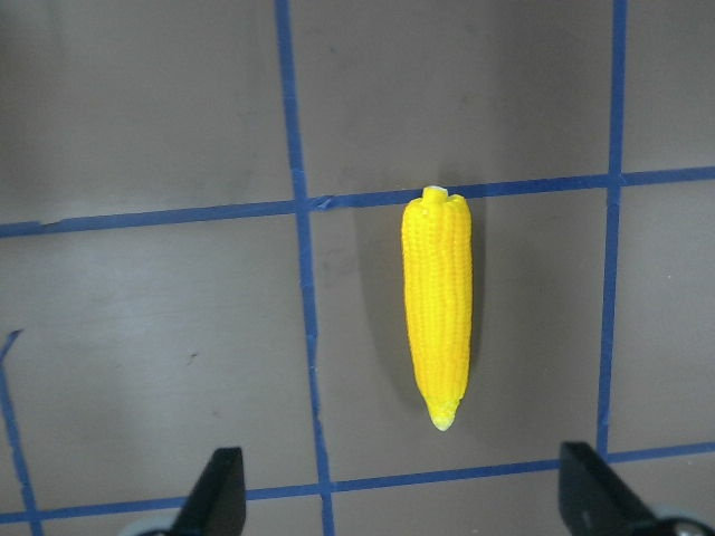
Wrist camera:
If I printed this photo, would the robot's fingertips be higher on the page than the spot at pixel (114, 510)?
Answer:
Yes.
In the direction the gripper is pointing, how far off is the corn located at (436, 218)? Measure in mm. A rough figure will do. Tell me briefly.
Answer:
191 mm more.
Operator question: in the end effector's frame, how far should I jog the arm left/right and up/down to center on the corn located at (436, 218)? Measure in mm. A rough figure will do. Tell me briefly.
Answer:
The gripper should go 37 mm right and 72 mm up.
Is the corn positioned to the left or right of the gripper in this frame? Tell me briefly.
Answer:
Looks like right.
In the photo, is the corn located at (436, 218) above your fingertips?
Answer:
Yes.
